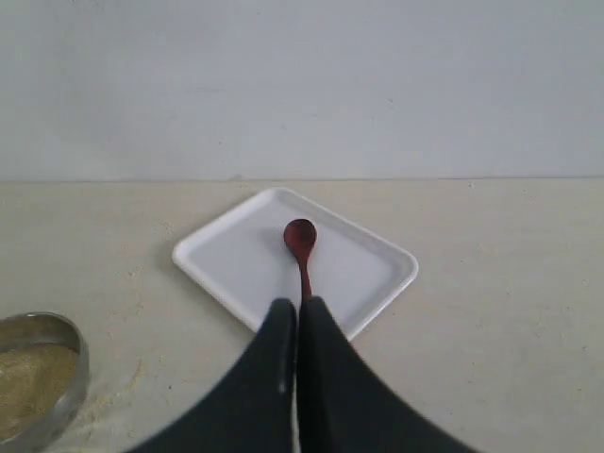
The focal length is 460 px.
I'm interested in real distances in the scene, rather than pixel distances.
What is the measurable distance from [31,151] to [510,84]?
2.286 feet

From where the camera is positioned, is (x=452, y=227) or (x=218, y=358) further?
(x=452, y=227)

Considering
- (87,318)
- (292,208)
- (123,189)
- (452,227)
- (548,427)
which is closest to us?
(548,427)

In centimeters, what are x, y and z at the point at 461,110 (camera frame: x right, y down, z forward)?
(20.9, -12.4, 60.7)

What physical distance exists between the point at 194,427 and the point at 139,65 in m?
0.627

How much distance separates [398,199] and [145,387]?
0.391 metres

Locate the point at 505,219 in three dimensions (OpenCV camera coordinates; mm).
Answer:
(260, 16, 593)

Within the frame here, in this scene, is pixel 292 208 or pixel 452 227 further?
pixel 292 208

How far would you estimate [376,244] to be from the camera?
56.7cm

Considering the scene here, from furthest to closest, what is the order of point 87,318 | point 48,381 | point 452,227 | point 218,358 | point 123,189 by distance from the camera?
1. point 123,189
2. point 452,227
3. point 87,318
4. point 218,358
5. point 48,381

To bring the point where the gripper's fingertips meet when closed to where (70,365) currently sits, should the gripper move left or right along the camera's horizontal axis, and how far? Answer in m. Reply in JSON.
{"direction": "left", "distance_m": 0.209}

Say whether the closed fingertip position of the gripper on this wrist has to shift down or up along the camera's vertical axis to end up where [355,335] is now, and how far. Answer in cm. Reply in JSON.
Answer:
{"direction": "down", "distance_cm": 9.7}

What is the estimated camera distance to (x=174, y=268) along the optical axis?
1.892ft

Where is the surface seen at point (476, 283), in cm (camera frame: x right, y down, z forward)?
(19.3, 8.4, 51.2)

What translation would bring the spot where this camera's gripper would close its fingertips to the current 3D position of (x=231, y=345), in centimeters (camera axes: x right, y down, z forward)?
(-6.9, 11.0, 35.7)

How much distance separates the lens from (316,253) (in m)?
0.572

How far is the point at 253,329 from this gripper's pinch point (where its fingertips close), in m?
0.378

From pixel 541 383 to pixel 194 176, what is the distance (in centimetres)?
53.2

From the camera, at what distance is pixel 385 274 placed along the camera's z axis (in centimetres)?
53.3

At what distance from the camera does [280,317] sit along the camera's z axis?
0.102 metres

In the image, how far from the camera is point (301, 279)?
1.749 feet

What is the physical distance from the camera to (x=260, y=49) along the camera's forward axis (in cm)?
58.5

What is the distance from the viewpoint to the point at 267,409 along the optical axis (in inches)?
2.75

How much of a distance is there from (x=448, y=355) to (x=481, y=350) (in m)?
0.032

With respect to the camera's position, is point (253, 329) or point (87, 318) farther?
point (87, 318)

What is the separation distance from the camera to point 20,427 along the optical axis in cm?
37.8

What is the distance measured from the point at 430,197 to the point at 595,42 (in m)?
0.257
